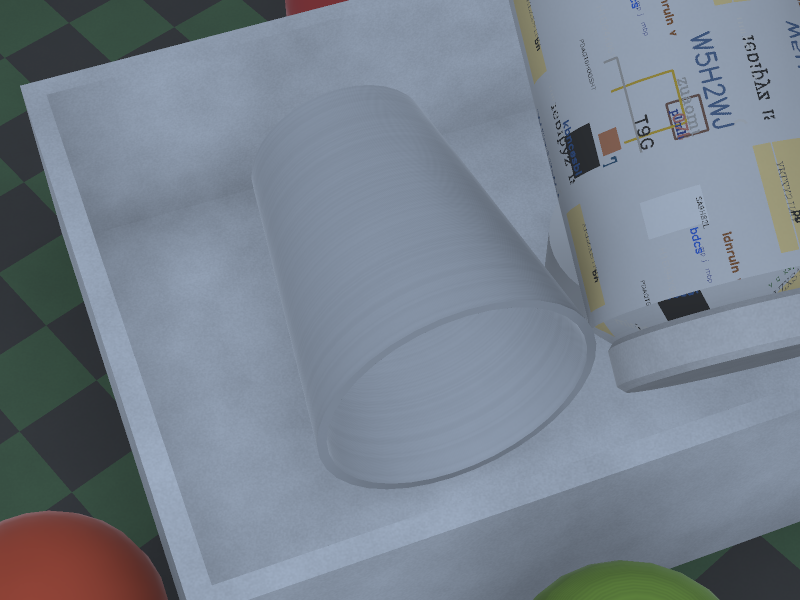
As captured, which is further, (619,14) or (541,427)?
(541,427)

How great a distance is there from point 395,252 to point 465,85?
14.5 cm

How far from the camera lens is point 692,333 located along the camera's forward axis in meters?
0.41

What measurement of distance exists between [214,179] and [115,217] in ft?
0.12

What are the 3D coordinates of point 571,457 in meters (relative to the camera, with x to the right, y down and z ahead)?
(0.055, 0.051, 0.487)

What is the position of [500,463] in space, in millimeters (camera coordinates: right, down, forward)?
(32, 53, 486)

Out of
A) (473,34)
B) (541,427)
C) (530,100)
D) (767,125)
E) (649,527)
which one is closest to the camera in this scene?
(767,125)

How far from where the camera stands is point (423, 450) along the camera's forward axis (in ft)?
1.58

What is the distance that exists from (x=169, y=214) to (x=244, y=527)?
5.25 inches

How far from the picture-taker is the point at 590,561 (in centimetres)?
43.9

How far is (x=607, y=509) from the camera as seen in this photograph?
416 mm

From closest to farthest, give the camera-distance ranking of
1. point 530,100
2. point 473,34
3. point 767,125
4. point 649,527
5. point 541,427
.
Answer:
1. point 767,125
2. point 649,527
3. point 541,427
4. point 473,34
5. point 530,100

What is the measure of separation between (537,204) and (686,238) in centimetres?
14.9

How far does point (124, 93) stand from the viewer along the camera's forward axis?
0.50 meters

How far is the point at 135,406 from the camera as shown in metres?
0.41

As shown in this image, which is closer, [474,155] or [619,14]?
[619,14]

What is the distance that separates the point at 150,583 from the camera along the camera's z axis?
1.347ft

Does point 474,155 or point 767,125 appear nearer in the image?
point 767,125

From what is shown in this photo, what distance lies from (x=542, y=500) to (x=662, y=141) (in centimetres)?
10.3

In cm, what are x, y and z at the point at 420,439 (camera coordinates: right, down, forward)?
(0.7, 4.5, 48.5)

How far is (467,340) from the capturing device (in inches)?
19.59

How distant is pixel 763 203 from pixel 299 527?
0.575 feet

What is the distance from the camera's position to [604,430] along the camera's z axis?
1.618 feet
